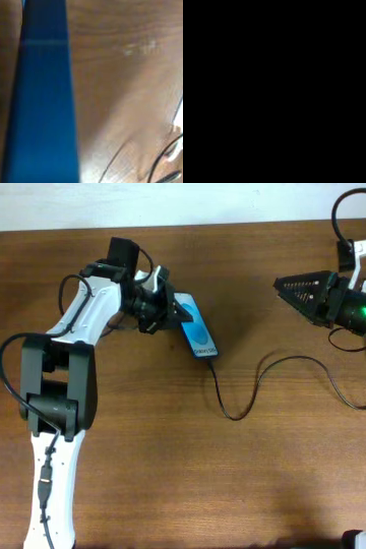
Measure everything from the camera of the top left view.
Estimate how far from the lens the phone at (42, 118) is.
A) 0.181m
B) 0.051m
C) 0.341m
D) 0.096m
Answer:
B) 0.051m
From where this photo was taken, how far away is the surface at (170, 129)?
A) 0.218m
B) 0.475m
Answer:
B) 0.475m
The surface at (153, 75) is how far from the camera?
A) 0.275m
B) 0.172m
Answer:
A) 0.275m
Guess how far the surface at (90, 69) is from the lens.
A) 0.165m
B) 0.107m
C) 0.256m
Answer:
A) 0.165m
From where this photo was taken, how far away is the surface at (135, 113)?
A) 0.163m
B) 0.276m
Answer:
B) 0.276m
